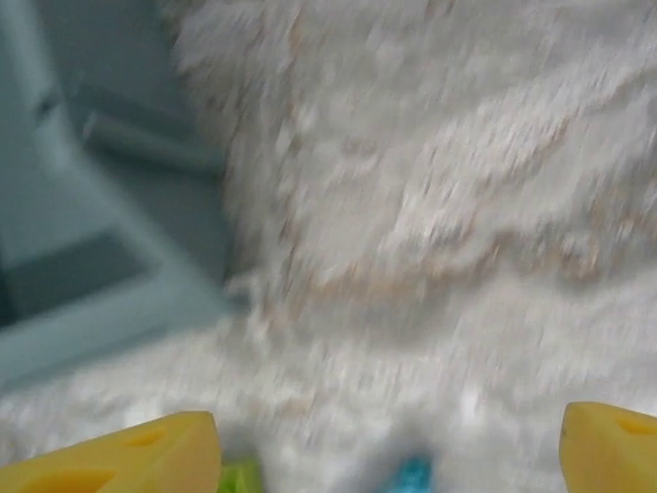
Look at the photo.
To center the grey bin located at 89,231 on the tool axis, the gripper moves 6.2 inches to the left and 1.8 inches down.
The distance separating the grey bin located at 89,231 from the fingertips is 9.7 inches.
